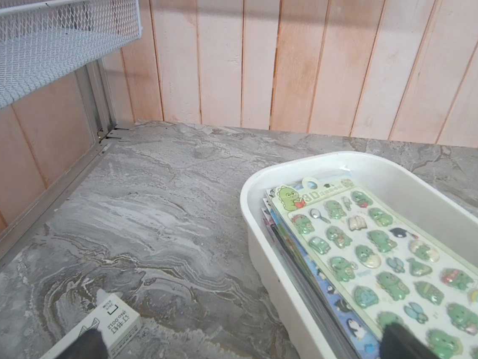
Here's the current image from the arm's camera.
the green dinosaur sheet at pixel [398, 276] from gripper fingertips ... 5.7 inches
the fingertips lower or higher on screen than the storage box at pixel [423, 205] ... lower
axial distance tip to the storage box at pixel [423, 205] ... 5.6 inches
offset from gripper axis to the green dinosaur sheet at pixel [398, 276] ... right 4.2 inches, down 2.2 inches
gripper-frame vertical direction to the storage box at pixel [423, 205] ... down
